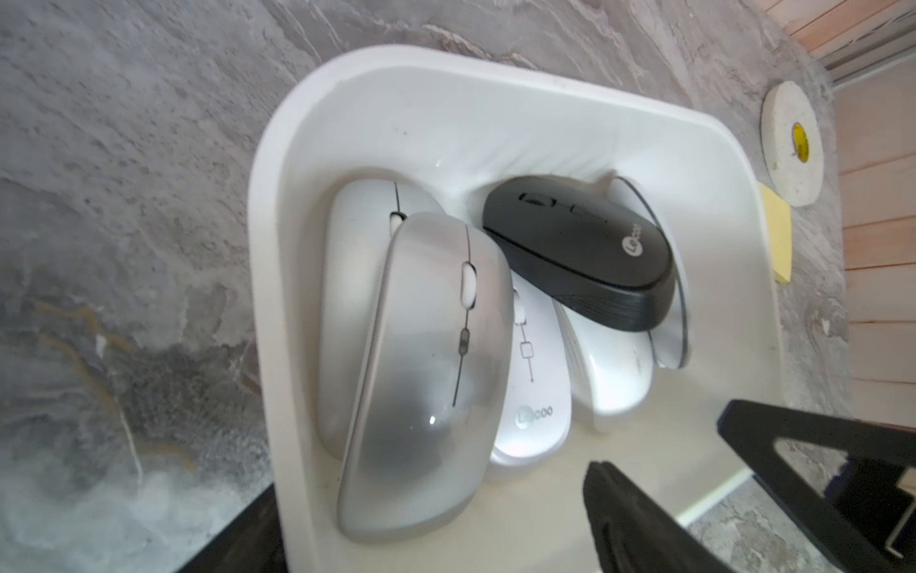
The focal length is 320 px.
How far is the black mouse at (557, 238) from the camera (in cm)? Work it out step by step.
True span ≈ 8.6 cm
Edge pixels: (485, 202), (672, 295)
Span in pixels = √((672 - 485)² + (295 - 202)²) = 209 px
Distance = focal length · true span / span in pixels = 320 · 8.6 / 209 = 13.2 cm
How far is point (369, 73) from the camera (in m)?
0.084
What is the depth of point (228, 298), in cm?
12.4
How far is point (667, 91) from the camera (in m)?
0.257
